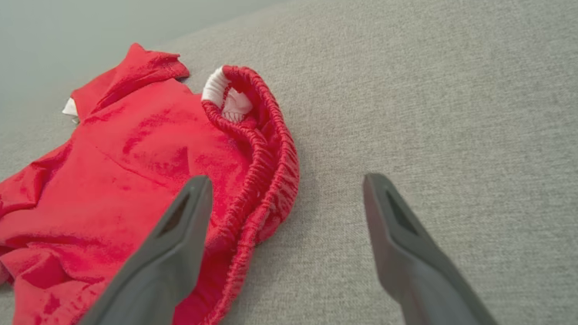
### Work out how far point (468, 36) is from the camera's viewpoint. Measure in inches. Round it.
9 in.

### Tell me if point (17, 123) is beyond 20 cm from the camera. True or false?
True.

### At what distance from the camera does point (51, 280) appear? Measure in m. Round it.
0.20 m.

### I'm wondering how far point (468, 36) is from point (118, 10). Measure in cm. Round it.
76 cm.

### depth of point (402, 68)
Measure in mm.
236 mm.

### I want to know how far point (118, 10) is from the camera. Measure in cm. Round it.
78 cm.

